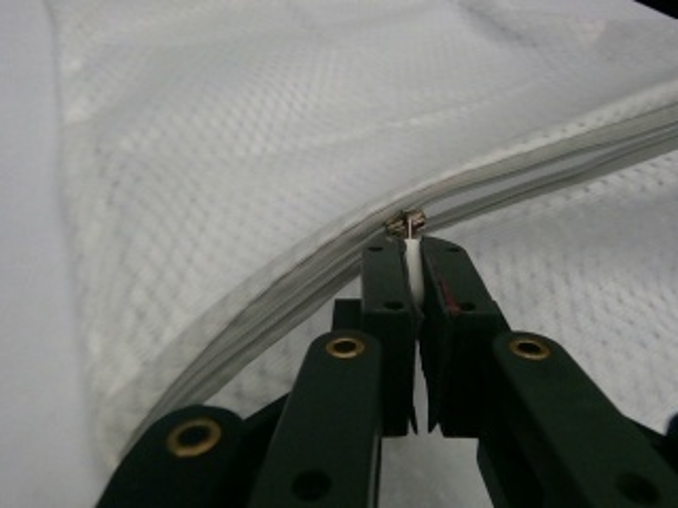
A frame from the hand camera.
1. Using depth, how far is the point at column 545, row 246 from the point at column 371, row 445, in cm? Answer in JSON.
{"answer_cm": 11.9}
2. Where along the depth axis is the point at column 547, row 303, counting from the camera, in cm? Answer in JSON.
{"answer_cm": 13.6}
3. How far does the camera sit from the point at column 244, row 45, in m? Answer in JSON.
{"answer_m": 0.260}
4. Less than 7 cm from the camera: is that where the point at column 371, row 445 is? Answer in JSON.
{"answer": true}
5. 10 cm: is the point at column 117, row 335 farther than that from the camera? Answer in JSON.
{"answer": true}
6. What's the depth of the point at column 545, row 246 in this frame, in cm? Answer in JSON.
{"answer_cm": 14.9}
